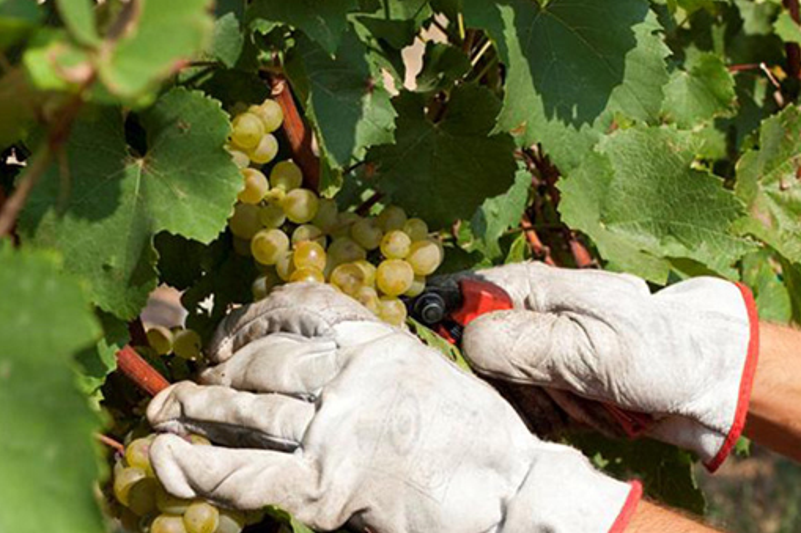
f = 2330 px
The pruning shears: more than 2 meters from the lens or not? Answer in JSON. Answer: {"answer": false}
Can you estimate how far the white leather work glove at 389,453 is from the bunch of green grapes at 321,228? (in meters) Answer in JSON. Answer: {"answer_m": 0.14}
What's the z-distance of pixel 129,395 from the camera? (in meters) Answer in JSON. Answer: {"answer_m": 1.23}
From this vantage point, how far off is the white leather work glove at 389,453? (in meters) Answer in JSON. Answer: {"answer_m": 1.15}
